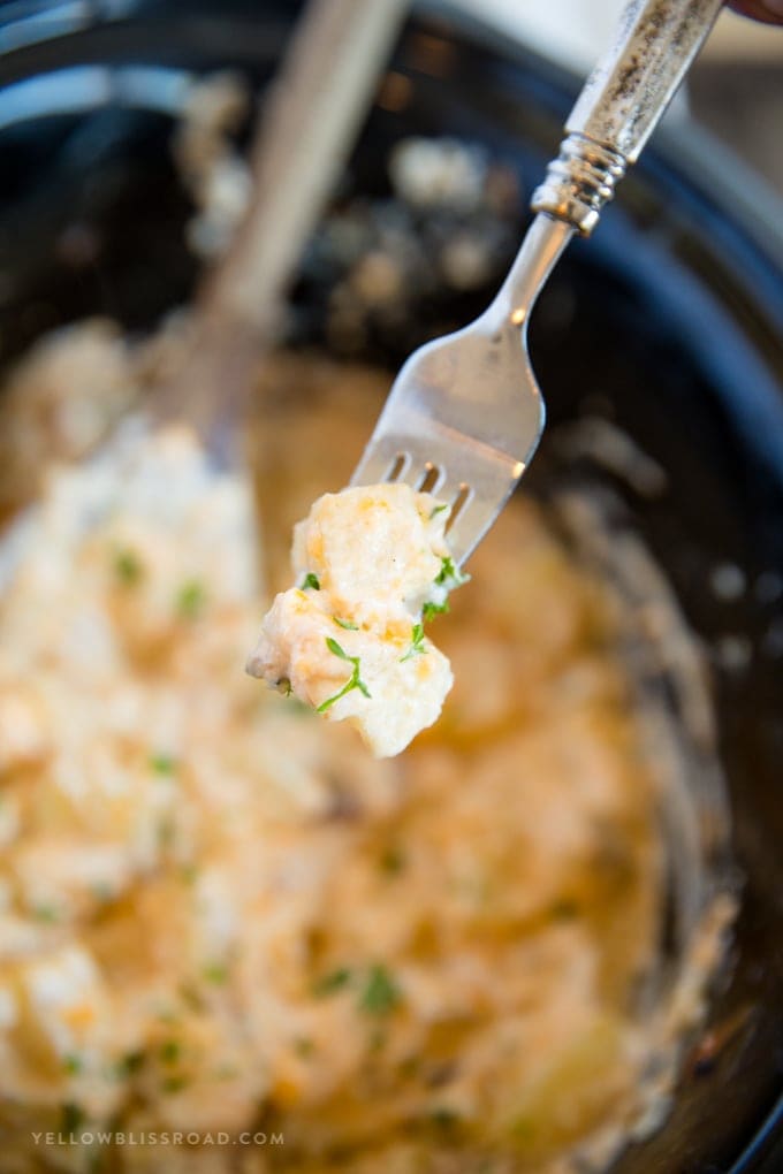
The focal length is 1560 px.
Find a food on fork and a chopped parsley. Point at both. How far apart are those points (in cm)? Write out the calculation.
Food on fork: at (365, 612), depth: about 24.9 cm
Chopped parsley: at (350, 681), depth: about 24.4 cm
Gap across the image: about 1.1 cm
Depth gap = 24.9 - 24.4 = 0.5 cm
Distance = sqrt(gap across the image^2 + depth gap^2) = sqrt(1.1^2 + 0.5^2) = 1.2 cm
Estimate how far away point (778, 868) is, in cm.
33.9
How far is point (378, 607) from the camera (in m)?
0.249
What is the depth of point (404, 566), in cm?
25.2
